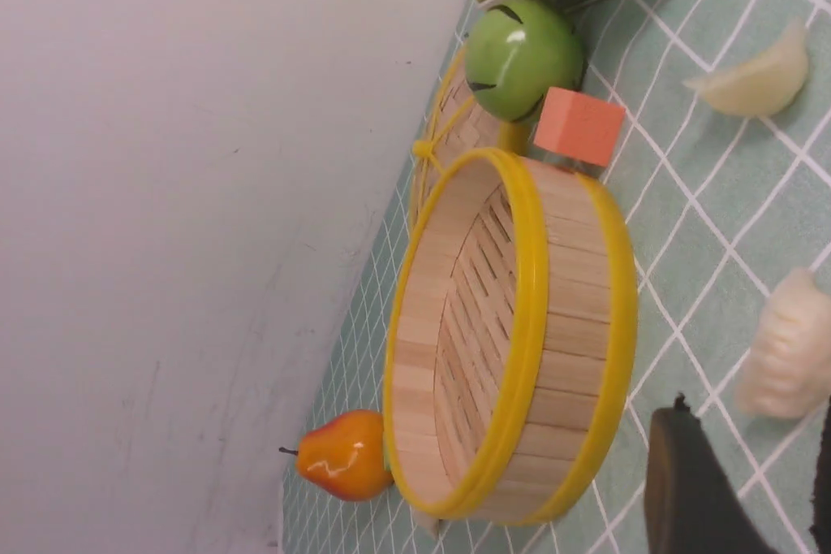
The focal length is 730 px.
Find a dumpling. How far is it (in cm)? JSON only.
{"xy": [792, 347], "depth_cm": 25.7}
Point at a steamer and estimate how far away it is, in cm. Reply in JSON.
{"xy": [573, 335], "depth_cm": 36.4}
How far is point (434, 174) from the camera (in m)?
0.635
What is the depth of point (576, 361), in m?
0.365
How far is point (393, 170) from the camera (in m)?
0.862
